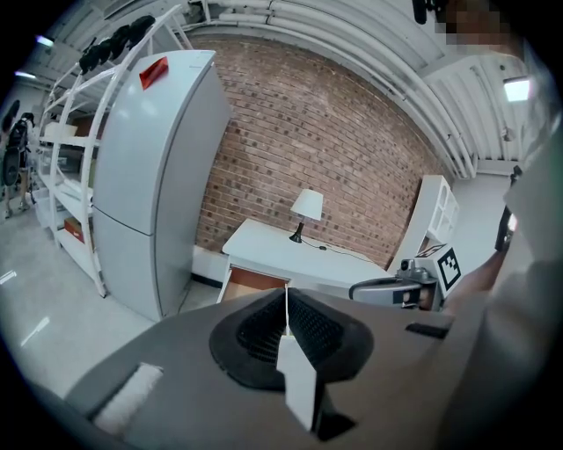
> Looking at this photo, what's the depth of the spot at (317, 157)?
1036 mm
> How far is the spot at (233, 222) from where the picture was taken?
1083 mm
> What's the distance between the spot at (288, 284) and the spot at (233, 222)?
703 mm
